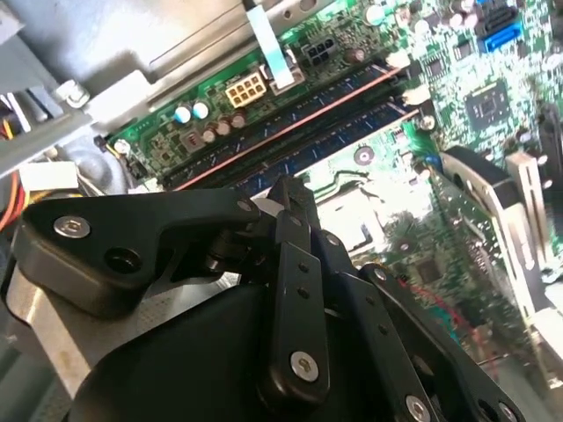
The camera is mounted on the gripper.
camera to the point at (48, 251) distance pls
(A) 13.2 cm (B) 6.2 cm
(B)
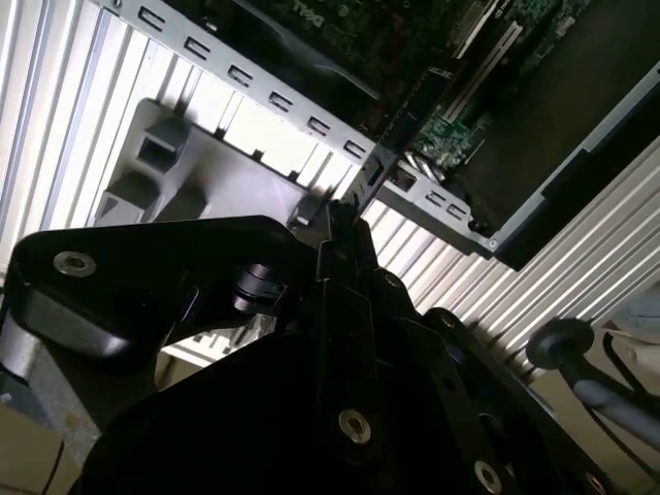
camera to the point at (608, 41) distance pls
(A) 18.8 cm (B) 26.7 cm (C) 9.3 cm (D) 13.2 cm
(B)
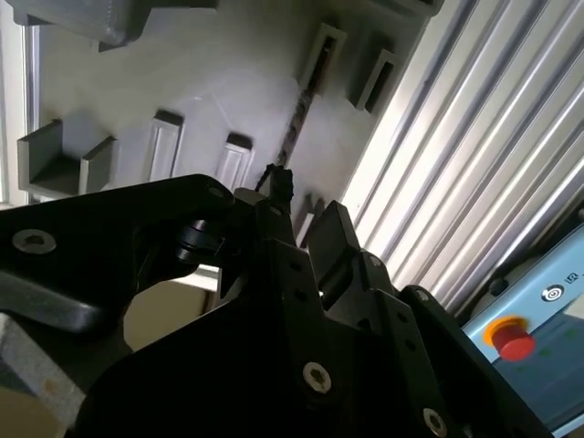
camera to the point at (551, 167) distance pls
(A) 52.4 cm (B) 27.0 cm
(B)
